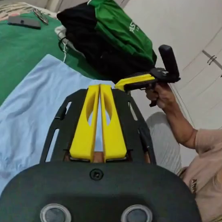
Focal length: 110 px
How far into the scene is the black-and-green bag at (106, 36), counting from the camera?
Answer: Somewhere near 35.0 centimetres.
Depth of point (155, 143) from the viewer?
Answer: About 34.7 centimetres from the camera.
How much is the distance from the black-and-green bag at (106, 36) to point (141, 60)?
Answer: About 17.5 centimetres, straight-line.
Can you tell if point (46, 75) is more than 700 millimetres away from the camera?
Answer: no
